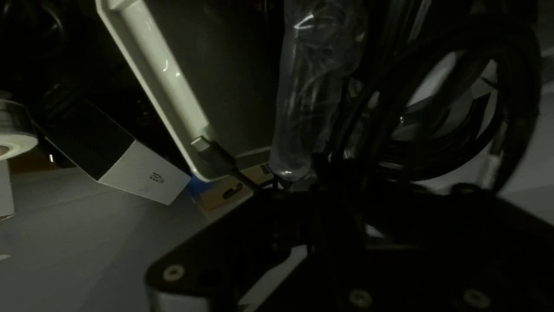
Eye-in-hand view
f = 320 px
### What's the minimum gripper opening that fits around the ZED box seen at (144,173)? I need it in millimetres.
45 mm

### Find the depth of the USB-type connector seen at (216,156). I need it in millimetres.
167 mm

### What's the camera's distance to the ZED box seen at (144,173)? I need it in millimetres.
303 mm

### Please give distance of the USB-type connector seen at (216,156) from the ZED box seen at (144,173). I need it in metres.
0.167 m

